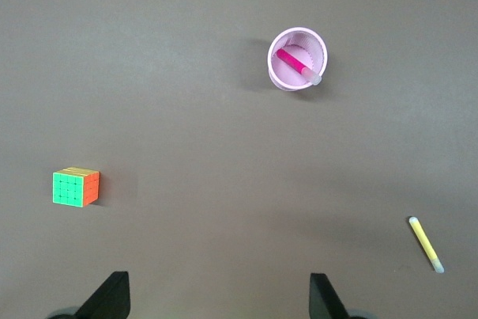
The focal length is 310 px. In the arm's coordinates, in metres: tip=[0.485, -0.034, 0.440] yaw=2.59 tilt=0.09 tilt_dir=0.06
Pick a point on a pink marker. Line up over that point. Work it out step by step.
Pink marker: at (311, 77)
Going straight down, the gripper lands at: (250, 176)
Error right in the image: about 0.097 m
Error up in the image: about 0.164 m
Image right, in the arm's axes = (cos(yaw), sin(yaw)) = (cos(2.59), sin(2.59)) = (-0.852, 0.524)
Image up, in the arm's axes = (-sin(yaw), cos(yaw)) = (-0.524, -0.852)
Move = error right * image right + error up * image up = 0.097 * (-0.852, 0.524) + 0.164 * (-0.524, -0.852) = (-0.169, -0.089) m
New position = tip + move = (0.485, -0.034) + (-0.169, -0.089) = (0.316, -0.123) m
Length of the move = sqrt((-0.169)^2 + (-0.089)^2) = 0.191 m
Lined up before the move (within 0.02 m)? 0.191 >= 0.02, so no
